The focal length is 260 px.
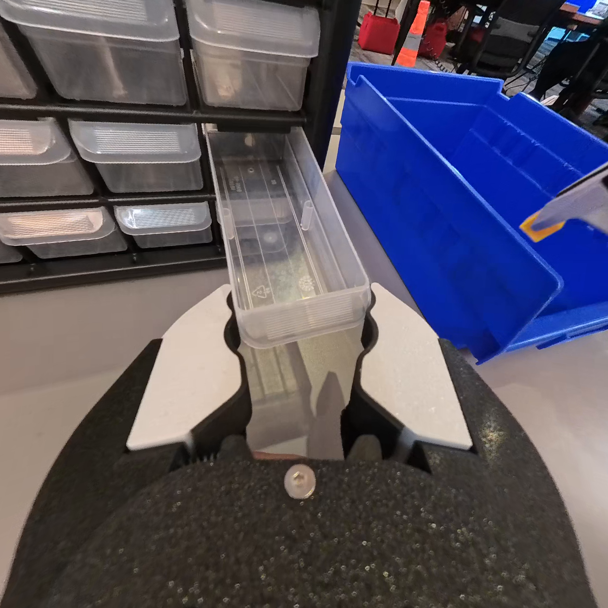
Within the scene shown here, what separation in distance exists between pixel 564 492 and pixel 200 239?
302 millimetres

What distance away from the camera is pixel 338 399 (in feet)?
0.573

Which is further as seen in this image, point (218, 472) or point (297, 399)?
point (297, 399)

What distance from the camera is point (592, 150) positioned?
244 mm

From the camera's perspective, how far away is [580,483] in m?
0.169

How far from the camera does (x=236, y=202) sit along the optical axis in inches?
6.40

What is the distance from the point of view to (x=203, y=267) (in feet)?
0.673

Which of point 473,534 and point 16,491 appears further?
point 16,491

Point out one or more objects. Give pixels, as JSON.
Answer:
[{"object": "clear plastic drawer", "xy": [286, 237]}]

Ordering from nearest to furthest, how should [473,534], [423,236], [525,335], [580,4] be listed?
[473,534] → [525,335] → [423,236] → [580,4]

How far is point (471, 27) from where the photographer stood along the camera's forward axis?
6.239ft

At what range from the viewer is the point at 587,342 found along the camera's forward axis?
0.238m

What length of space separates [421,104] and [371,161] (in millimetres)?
132

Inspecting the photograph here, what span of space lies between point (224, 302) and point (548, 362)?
0.895ft

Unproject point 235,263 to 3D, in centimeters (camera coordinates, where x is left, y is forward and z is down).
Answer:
(3.9, 14.7, -2.3)

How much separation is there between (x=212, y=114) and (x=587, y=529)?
12.68 inches

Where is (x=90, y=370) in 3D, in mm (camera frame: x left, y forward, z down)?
(134, 159, 42)

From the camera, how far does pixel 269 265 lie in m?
0.149
